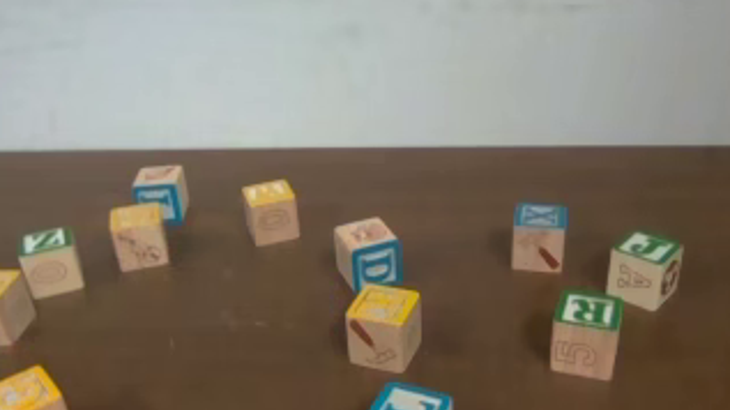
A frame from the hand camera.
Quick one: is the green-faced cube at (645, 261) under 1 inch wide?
No.
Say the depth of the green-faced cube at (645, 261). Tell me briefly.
16.7 inches.
